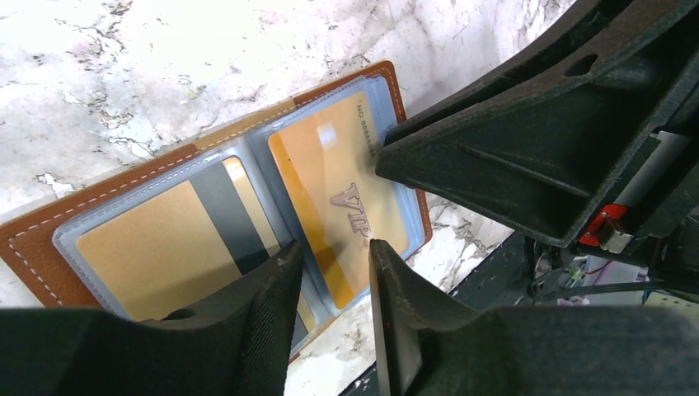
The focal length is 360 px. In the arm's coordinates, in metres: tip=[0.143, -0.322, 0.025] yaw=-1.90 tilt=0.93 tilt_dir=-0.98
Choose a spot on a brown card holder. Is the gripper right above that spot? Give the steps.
Brown card holder: at (30, 255)
Where the gripper would land: (325, 243)
Offset right in the image ≈ -0.095 m
Offset up in the image ≈ 0.013 m, after correcting for the viewing angle (in raw pixels, the point is below the landing spot)
Image right, in the arm's axes = (cos(yaw), sin(yaw)) = (cos(-1.90), sin(-1.90)) = (-0.323, -0.946)
Image up, in the arm's axes = (-sin(yaw), cos(yaw)) = (0.946, -0.323)
Move = offset right × image right + offset up × image up = -0.095 × (-0.323, -0.946) + 0.013 × (0.946, -0.323) = (0.043, 0.086) m
Target = tip + move = (0.143, -0.322) + (0.043, 0.086) = (0.186, -0.236) m
Distance to move = √(0.043² + 0.086²) = 0.096 m
Lined up (within 0.02 m)? 0.096 ≥ 0.02, so no
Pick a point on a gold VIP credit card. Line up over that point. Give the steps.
Gold VIP credit card: at (183, 243)
Where the gripper would land: (325, 243)
Offset right in the image ≈ -0.058 m
Offset up in the image ≈ 0.011 m
Image right, in the arm's axes = (cos(yaw), sin(yaw)) = (cos(-1.90), sin(-1.90)) = (-0.323, -0.946)
Image up, in the arm's axes = (-sin(yaw), cos(yaw)) = (0.946, -0.323)
Move = offset right × image right + offset up × image up = -0.058 × (-0.323, -0.946) + 0.011 × (0.946, -0.323) = (0.029, 0.051) m
Target = tip + move = (0.143, -0.322) + (0.029, 0.051) = (0.172, -0.271) m
Distance to move = √(0.029² + 0.051²) = 0.059 m
Already lined up (within 0.02 m)? 0.059 ≥ 0.02, so no
